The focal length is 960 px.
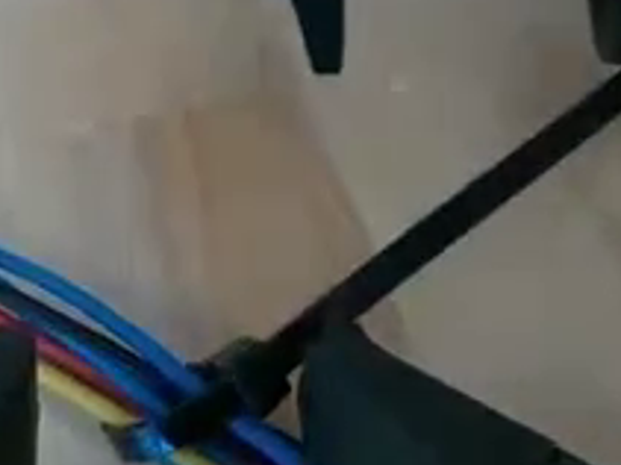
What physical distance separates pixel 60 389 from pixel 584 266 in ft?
0.23

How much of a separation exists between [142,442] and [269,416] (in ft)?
0.05

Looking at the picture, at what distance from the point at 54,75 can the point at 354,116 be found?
0.158ft

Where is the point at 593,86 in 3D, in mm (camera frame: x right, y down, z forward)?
(39, -21, 151)

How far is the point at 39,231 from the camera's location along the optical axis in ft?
0.45

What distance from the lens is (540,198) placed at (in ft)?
0.46

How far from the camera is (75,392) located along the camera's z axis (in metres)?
0.12

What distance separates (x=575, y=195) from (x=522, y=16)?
1.32 inches

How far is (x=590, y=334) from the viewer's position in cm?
13.0

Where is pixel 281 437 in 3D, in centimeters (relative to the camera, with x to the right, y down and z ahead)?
(-0.4, 2.5, 11.8)

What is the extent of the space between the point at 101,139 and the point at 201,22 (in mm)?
28

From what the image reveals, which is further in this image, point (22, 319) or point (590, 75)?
point (590, 75)

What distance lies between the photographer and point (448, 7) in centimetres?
15.9

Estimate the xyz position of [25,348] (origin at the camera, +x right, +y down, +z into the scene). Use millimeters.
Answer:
(-29, 12, 94)

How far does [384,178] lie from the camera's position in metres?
0.14

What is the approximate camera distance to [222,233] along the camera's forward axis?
13.6 cm

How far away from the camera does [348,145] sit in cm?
14.5

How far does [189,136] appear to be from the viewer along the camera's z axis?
0.14 metres

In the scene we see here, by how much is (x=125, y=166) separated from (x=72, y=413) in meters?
0.04
